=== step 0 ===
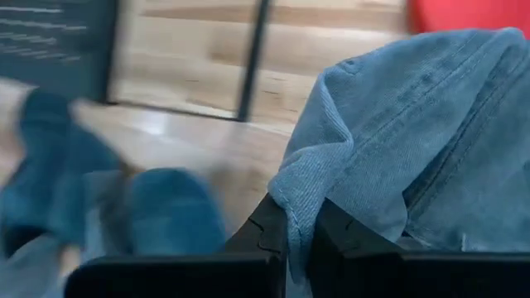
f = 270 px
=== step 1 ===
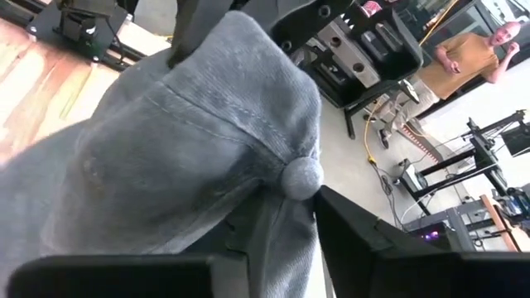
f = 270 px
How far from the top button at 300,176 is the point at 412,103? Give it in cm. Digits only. 346
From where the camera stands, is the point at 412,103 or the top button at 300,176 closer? top button at 300,176
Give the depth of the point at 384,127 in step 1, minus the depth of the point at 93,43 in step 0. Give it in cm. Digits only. 353
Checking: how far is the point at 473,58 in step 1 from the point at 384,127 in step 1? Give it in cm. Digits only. 124
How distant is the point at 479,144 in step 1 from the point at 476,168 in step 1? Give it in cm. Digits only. 25
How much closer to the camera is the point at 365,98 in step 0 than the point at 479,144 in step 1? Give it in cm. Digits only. 257
